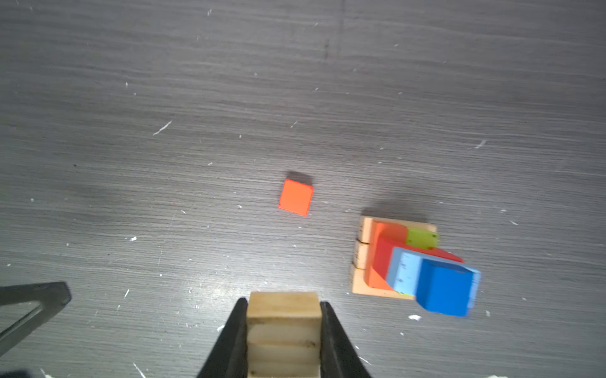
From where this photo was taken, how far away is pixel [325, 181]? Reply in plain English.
Pixel [325, 181] sits about 0.228 meters away.
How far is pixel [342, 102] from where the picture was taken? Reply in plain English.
Its depth is about 0.224 meters.
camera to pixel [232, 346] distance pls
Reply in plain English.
The camera is 0.066 meters from pixel [232, 346].
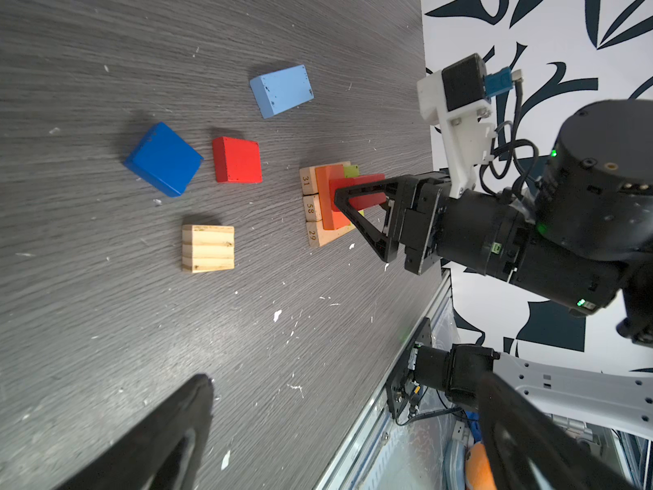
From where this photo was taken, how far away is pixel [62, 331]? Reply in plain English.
Pixel [62, 331] sits about 0.144 meters away.
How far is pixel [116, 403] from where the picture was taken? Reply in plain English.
Its depth is about 0.163 meters.
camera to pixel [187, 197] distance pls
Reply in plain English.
The camera is 0.190 meters from pixel [187, 197].
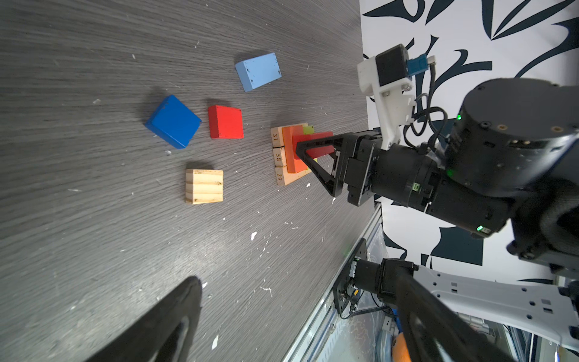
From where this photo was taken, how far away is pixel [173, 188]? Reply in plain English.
Pixel [173, 188] sits about 0.176 meters away.
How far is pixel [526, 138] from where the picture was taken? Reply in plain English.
Its depth is about 0.116 meters.
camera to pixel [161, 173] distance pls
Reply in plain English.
The camera is 0.169 meters from pixel [161, 173].
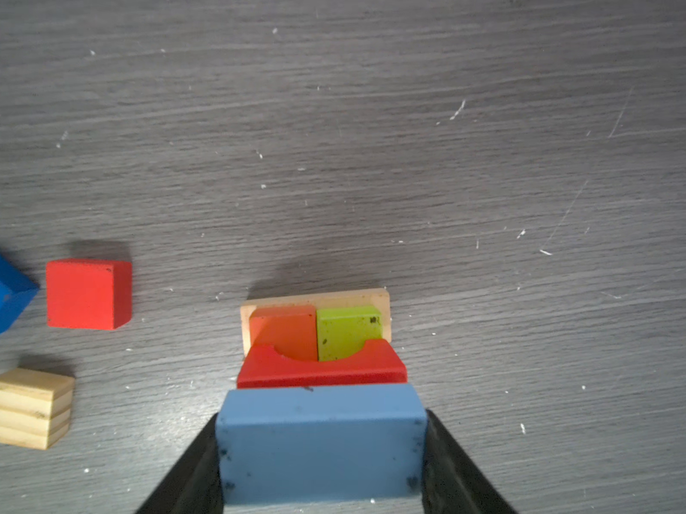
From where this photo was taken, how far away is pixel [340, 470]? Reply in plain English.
Pixel [340, 470] sits about 0.072 meters away.
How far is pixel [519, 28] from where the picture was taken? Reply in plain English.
Its depth is about 0.151 meters.
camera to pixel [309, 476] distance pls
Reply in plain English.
The camera is 0.071 meters from pixel [309, 476].
